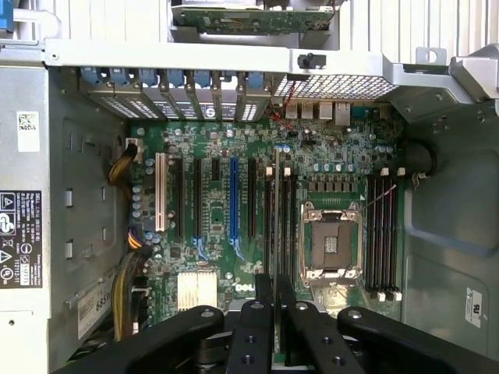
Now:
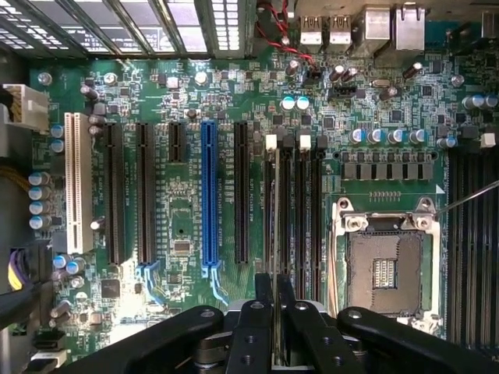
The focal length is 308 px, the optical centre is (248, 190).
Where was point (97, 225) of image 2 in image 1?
[171, 215]
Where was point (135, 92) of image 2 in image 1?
[191, 140]
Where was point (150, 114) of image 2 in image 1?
[200, 153]
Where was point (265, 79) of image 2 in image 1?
[265, 134]
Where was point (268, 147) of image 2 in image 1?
[267, 173]
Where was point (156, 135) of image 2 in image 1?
[203, 164]
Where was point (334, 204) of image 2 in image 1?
[303, 205]
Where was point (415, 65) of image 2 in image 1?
[348, 129]
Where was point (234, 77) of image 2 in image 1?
[248, 133]
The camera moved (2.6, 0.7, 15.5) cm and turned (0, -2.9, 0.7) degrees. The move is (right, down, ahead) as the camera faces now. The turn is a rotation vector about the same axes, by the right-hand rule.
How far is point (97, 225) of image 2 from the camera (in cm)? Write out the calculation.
Match in image 1: (171, 215)
Lens distortion: small
Corrected for the turn = (171, 215) rotated by (0, 2.9, -0.7) degrees = (188, 216)
Disparity in x = 188 - 97 = 91 px
Pixels from centre = 188 - 248 = -60 px
Depth = (focal length * move right - pixels from centre * move ahead) / disparity = (308 * 2.6 - (-60) * 15.5) / 91 = (800.8 - (-930)) / 91 = 1730.8 / 91 = 19.0 cm
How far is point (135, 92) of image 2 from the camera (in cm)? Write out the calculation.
Match in image 1: (191, 140)
Lens distortion: small
Corrected for the turn = (191, 140) rotated by (0, 2.9, -0.7) degrees = (206, 141)
Disparity in x = 206 - 135 = 71 px
Pixels from centre = 206 - 248 = -42 px
Depth = (focal length * move right - pixels from centre * move ahead) / disparity = (308 * 2.6 - (-42) * 15.5) / 71 = (800.8 - (-651)) / 71 = 1451.8 / 71 = 20.4 cm
